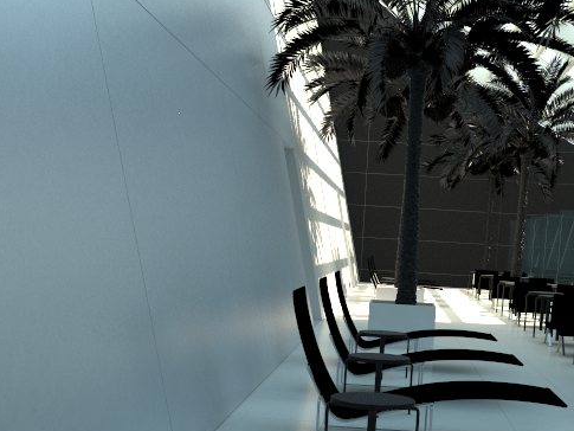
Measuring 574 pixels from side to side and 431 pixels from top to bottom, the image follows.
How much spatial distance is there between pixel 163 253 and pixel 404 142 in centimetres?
3362

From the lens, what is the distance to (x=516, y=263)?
28575mm

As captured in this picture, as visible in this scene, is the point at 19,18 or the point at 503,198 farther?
the point at 503,198

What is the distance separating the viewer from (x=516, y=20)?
1431 cm

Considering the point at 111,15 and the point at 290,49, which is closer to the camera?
the point at 111,15

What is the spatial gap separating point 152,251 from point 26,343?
262 cm

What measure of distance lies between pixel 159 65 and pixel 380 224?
3229 centimetres

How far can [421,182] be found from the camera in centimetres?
4033

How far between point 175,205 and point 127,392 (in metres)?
2.54

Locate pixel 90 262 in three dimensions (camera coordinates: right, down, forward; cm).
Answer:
(-105, 26, 562)

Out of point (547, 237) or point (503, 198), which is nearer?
point (547, 237)

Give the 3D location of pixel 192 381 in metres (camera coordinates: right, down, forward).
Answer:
(-0.69, 1.21, 7.50)

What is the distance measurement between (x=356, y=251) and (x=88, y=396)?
3559 centimetres

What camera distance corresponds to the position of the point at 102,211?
6043 millimetres

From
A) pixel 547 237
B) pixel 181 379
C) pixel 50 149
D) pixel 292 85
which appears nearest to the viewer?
pixel 50 149

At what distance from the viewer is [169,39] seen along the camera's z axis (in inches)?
362

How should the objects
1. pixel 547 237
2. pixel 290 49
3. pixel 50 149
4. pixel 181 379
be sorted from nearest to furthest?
1. pixel 50 149
2. pixel 181 379
3. pixel 290 49
4. pixel 547 237

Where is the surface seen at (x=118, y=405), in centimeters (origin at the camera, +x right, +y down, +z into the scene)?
(-92, 103, 559)

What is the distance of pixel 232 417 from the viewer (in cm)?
860

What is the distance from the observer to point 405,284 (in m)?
15.7

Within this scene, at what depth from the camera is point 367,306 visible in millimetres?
25202

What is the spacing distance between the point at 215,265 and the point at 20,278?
4.84m

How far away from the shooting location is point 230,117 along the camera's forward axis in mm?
12030
